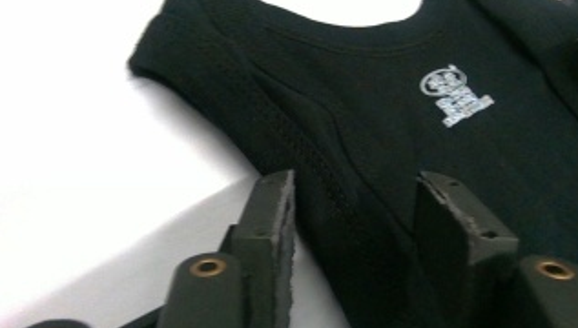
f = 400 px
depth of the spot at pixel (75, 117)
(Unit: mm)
116mm.
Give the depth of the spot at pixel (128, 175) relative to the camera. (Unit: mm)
111mm.
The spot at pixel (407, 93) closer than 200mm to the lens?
Yes.
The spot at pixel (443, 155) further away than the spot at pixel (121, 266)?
Yes.
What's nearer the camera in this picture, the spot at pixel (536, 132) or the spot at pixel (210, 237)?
The spot at pixel (210, 237).
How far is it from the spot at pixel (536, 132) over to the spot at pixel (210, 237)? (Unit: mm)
136mm.
